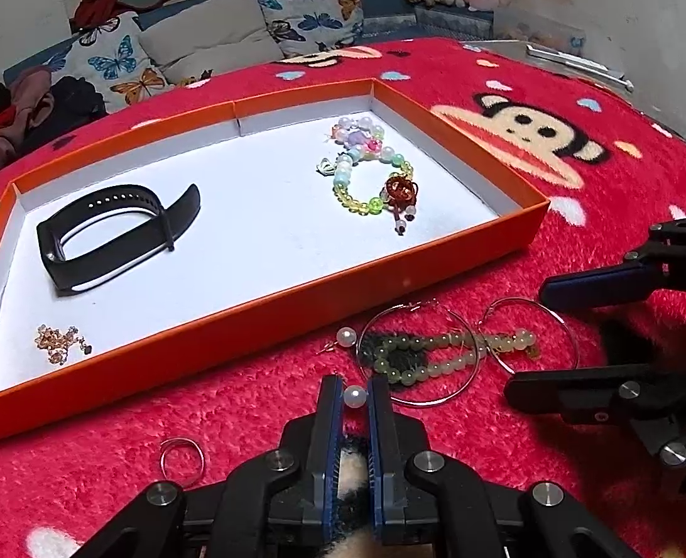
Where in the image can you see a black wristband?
[112, 234]

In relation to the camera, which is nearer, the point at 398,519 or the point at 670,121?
the point at 398,519

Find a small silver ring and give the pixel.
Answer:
[181, 457]

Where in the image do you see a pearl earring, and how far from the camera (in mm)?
[346, 335], 150 mm

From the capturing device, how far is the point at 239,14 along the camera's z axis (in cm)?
140.8

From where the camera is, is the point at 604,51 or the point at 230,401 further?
the point at 604,51

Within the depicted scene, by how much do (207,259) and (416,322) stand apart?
0.343ft

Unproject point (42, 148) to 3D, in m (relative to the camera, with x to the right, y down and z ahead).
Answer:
(-0.334, -0.144, 0.313)

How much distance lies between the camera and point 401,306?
0.166 meters

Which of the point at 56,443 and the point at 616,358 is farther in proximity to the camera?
the point at 616,358

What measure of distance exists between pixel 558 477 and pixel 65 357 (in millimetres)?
211

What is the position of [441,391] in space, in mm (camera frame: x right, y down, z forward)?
(37, 42, 138)

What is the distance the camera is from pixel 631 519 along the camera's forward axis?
9.1 centimetres

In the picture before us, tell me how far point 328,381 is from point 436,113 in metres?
0.277

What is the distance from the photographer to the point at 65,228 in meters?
0.188

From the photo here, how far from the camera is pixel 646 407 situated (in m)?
0.080

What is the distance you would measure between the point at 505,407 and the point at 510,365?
0.068ft

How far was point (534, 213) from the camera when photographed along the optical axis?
0.169 m

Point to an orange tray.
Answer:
(257,313)

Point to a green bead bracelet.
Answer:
(433,354)

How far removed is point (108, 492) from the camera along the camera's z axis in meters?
0.106

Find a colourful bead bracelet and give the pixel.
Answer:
(370,181)

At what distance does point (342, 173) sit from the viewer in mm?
223
